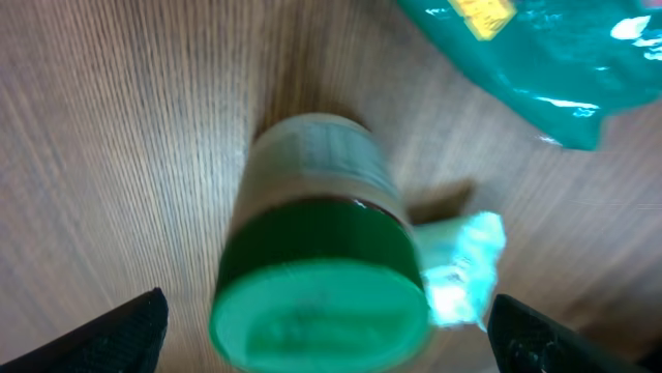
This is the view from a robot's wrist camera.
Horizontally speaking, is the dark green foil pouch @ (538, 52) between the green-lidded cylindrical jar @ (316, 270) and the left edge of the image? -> no
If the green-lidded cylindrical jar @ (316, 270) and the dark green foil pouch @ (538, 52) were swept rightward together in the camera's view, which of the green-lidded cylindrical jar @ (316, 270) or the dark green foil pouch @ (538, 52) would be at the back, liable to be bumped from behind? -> the green-lidded cylindrical jar
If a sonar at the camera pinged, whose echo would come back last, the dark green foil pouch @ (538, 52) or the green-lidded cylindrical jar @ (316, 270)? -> the dark green foil pouch
